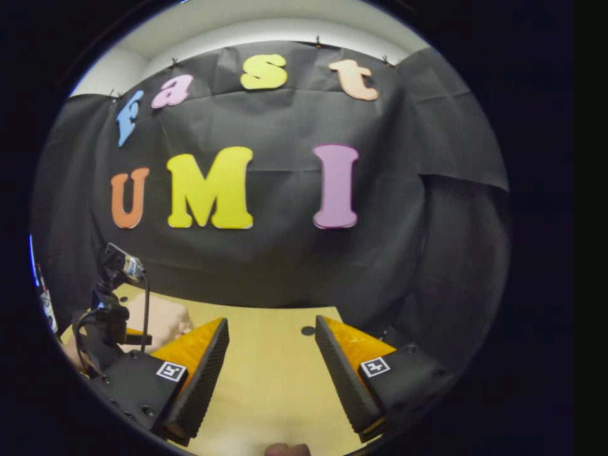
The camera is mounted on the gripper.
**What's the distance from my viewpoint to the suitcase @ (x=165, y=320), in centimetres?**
44.0

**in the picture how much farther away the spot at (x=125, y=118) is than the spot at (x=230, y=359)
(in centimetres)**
8.8

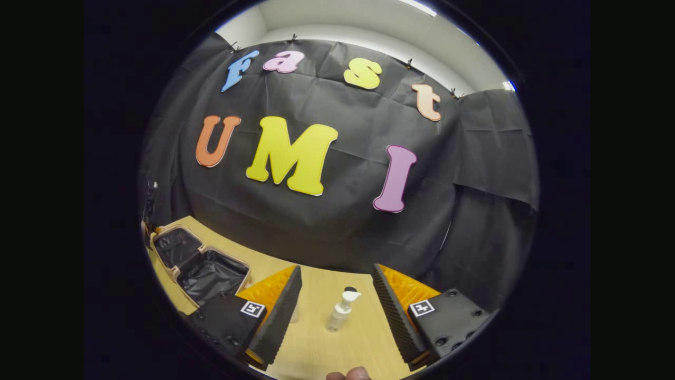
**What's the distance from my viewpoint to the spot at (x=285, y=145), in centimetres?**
64.3

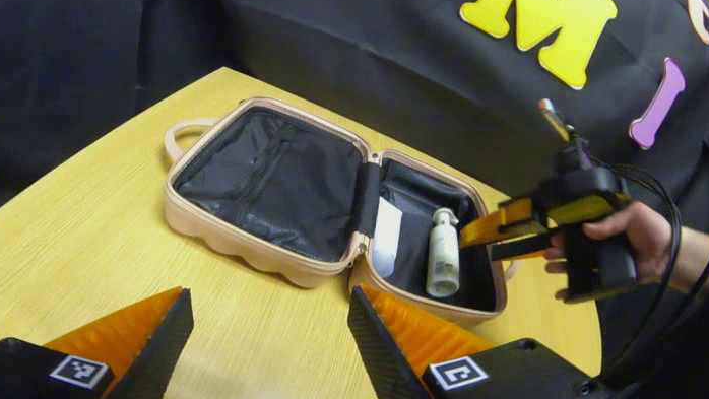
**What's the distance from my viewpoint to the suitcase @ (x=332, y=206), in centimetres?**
38.3

